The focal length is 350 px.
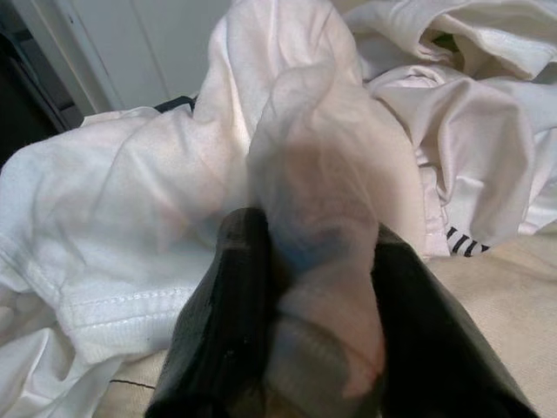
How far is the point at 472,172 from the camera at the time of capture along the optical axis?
0.12 meters

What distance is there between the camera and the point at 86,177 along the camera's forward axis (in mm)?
120

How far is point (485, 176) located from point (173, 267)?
110mm

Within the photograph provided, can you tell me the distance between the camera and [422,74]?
14.5cm

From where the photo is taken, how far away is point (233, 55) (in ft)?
0.39

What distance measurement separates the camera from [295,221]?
6.9 centimetres

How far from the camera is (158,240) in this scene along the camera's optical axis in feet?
0.36

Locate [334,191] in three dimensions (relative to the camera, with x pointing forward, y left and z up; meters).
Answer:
(0.073, -0.012, 0.003)

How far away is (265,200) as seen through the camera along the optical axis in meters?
0.09

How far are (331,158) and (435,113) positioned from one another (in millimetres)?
62

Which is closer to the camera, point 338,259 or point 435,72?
point 338,259

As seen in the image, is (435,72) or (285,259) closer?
(285,259)

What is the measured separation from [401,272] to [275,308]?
0.02m

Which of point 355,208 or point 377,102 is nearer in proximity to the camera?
point 355,208

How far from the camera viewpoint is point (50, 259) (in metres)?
0.12

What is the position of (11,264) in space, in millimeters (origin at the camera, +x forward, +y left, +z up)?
(123, 94, -21)

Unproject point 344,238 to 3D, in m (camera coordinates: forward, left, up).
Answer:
(0.065, -0.012, -0.006)

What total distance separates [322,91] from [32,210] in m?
0.10

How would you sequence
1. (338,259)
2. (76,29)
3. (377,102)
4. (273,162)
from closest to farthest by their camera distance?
(338,259), (273,162), (377,102), (76,29)

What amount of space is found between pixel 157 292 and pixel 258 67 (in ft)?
0.26

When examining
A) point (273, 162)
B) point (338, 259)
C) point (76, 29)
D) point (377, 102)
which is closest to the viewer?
point (338, 259)

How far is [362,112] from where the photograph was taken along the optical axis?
0.360 feet

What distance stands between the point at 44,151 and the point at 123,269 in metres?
0.05
